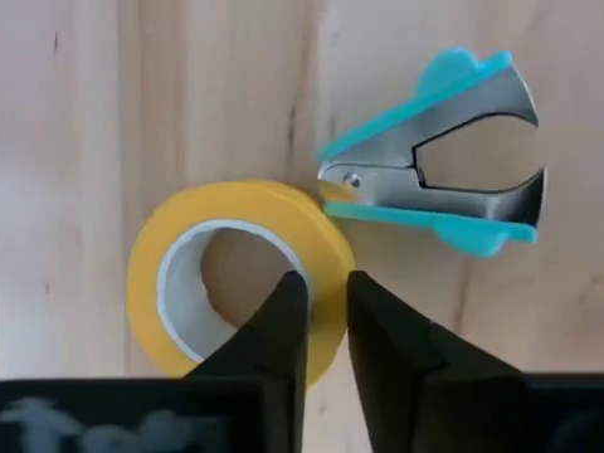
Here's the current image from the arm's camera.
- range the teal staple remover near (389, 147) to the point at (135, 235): 9.2 cm
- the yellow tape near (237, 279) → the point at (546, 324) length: 9.1 cm
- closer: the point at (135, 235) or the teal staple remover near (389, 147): the teal staple remover near (389, 147)
